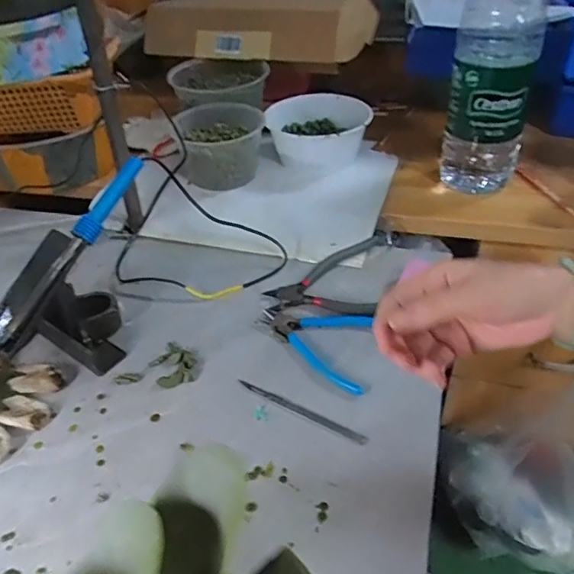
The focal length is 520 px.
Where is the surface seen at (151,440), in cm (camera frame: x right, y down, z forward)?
(-12.7, 14.4, 48.3)

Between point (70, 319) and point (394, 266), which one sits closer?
point (70, 319)

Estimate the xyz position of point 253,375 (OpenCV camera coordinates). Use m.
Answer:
(-0.035, 0.092, 0.534)

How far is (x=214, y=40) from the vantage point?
0.968m

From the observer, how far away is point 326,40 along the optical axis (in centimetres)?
93.4

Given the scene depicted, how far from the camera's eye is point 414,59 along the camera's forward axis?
93.6cm

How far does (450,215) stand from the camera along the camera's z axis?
0.723 m

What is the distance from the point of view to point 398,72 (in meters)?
1.024

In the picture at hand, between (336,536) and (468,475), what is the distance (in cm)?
62.9

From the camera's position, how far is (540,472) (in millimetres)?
874

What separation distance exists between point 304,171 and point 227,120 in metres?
0.167

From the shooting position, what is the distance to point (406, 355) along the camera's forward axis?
359 mm

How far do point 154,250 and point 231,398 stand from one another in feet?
0.991

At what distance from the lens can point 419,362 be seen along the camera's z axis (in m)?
0.360

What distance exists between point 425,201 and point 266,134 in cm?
29.4

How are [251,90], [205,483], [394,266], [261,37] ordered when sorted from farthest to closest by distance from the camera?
1. [261,37]
2. [251,90]
3. [394,266]
4. [205,483]

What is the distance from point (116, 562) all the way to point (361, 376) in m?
0.300

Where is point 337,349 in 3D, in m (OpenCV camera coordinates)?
(0.054, 0.067, 0.548)

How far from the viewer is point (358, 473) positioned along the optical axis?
1.443 ft

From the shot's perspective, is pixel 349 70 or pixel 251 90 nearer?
pixel 251 90

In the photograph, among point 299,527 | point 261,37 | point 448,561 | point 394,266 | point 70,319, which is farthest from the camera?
point 448,561

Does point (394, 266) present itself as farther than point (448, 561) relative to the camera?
No

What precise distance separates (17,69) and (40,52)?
3.9 centimetres
